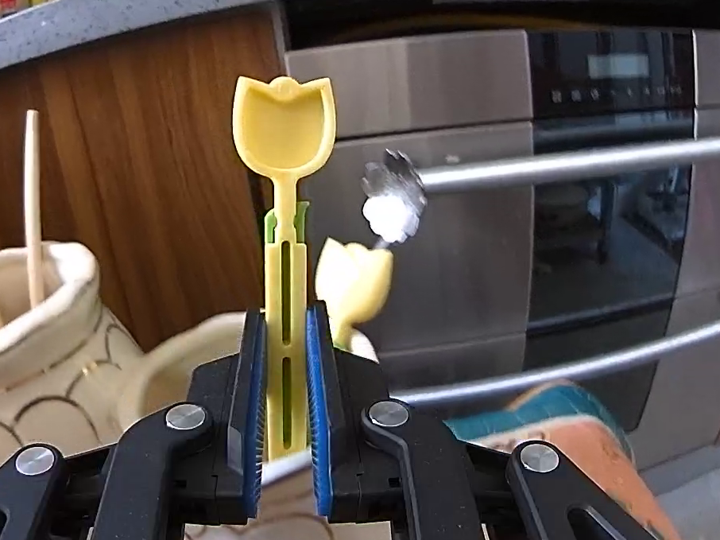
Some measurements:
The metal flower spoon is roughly 2.2 centimetres across.
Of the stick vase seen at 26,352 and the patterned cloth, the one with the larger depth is the patterned cloth.
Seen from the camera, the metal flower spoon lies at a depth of 15.2 centimetres.
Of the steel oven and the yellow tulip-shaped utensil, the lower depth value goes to the yellow tulip-shaped utensil.
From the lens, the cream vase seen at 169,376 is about 15.7 centimetres away.
